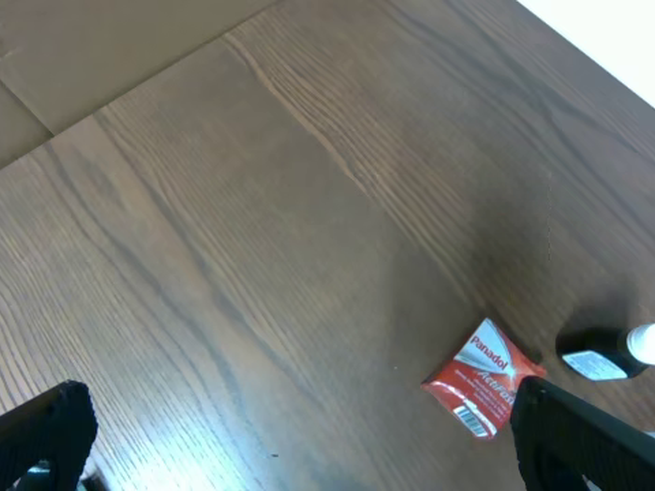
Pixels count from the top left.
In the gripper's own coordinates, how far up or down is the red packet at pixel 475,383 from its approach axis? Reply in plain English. Move the gripper 21.2cm down.
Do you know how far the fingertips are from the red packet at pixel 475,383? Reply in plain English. About 35.3cm straight-line.
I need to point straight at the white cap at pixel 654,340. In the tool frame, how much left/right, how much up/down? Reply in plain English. It's 27.5cm to the right and 13.9cm down.
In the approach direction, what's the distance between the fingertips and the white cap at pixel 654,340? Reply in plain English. Looks like 19.8cm.
